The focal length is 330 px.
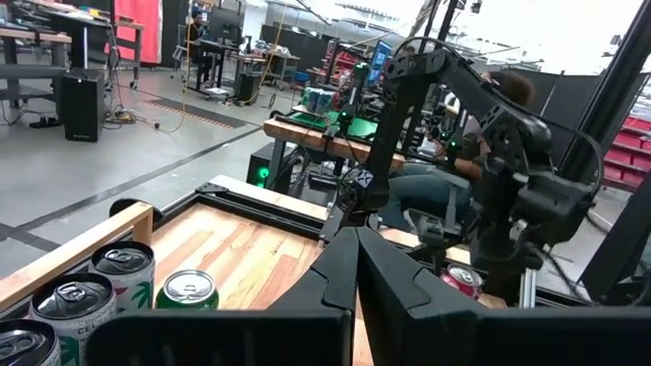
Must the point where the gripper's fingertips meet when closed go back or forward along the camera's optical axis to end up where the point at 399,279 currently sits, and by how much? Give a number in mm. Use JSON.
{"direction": "back", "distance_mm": 41}

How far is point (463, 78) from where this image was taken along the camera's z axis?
51.9 centimetres

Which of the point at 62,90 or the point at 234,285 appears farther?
the point at 62,90

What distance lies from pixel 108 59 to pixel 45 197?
246.5cm

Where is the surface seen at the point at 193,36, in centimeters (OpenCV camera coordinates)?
(-203.9, -228.1, 498.8)

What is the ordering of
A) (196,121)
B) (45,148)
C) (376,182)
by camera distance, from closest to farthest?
1. (376,182)
2. (45,148)
3. (196,121)

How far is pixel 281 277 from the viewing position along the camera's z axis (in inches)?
23.79

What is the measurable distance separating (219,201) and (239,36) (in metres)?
4.861

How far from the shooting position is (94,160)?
2724mm

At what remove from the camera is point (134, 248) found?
343 millimetres

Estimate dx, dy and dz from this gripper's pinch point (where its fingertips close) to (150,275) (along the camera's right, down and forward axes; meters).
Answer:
(-0.189, 0.071, 0.221)

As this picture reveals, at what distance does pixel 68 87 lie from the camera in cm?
284.9

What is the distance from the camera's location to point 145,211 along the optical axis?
0.396 meters

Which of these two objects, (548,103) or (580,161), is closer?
(580,161)

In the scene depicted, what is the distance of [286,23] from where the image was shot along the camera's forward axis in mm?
4982

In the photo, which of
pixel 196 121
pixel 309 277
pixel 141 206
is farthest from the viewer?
pixel 196 121

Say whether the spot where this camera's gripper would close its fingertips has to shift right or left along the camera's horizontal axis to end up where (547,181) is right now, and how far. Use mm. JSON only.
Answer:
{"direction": "right", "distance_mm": 270}

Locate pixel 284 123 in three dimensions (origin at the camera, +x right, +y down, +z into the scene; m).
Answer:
(-0.238, -0.342, 1.819)

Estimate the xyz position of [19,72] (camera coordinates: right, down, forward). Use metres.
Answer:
(-2.674, -0.982, 2.838)

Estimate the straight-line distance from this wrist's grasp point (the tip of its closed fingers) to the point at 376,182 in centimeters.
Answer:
57.8

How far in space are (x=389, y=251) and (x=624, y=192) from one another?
591.0cm

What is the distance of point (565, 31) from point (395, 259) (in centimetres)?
505.3

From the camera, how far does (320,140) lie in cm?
172.6

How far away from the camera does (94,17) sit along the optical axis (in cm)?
352.5

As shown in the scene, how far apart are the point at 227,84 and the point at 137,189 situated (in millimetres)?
3539

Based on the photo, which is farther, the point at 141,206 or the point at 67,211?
the point at 67,211

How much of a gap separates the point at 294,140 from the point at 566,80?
3.107 metres
